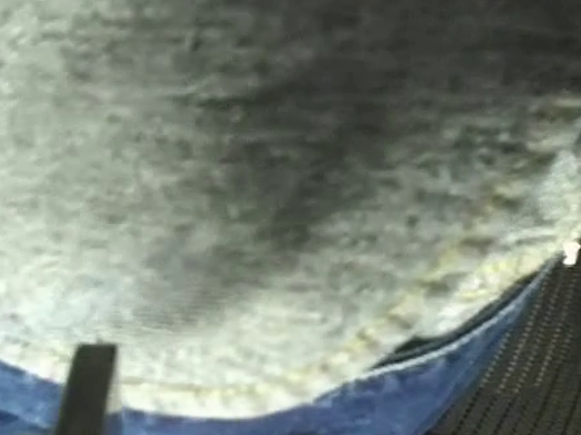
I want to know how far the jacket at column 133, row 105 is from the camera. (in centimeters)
Approximately 15.7 centimeters.
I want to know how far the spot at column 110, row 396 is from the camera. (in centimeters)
Approximately 13.5 centimeters.
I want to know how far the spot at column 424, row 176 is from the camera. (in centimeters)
Approximately 16.1 centimeters.
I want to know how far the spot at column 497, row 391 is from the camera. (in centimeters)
Approximately 37.8 centimeters.
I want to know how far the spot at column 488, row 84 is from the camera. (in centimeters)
Approximately 15.7 centimeters.
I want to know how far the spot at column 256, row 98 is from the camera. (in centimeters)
Approximately 15.7 centimeters.
